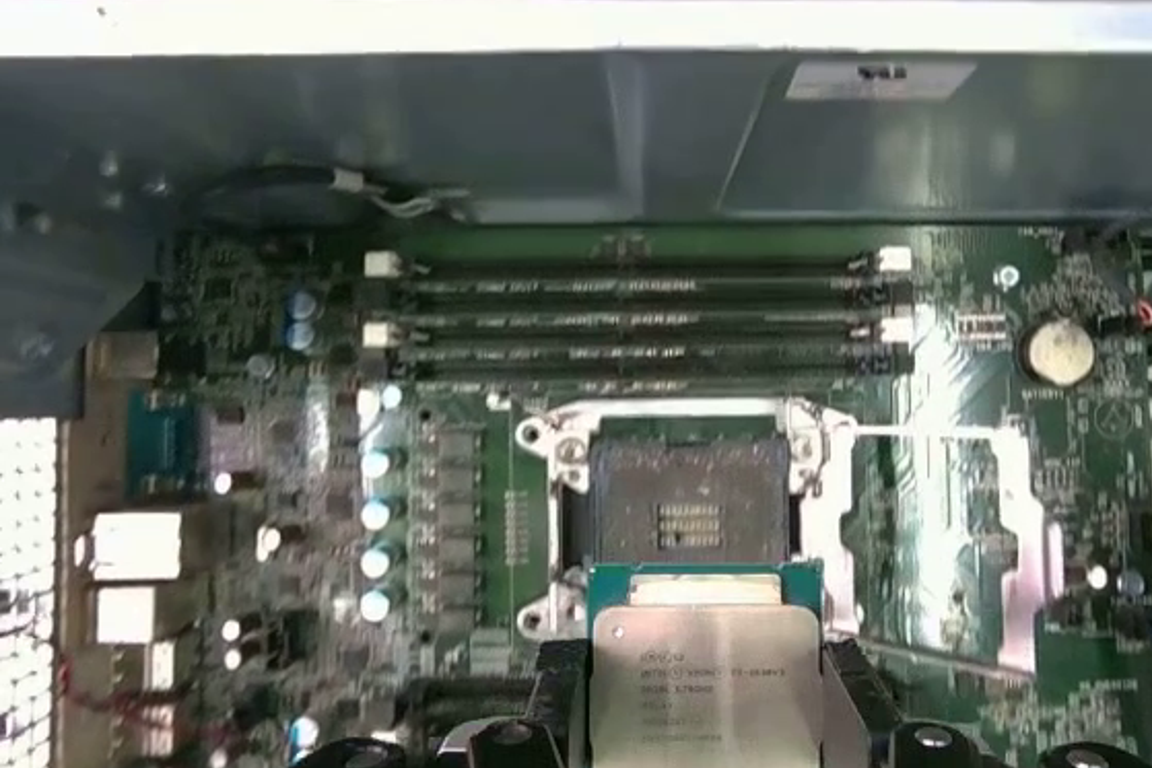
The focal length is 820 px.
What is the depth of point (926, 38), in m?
0.102
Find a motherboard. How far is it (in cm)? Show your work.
Position in the image: (437, 423)
Edges: (187, 513), (1148, 480)
Size in the image = sqrt((1148 - 187)^2 + (513 - 480)^2) = 962 px
Physical size: about 28.3 cm
Depth = focal length * physical size / size in the image = 820 * 28.3 / 962 = 24.1 cm
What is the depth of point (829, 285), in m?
0.247
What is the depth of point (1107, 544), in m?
0.249
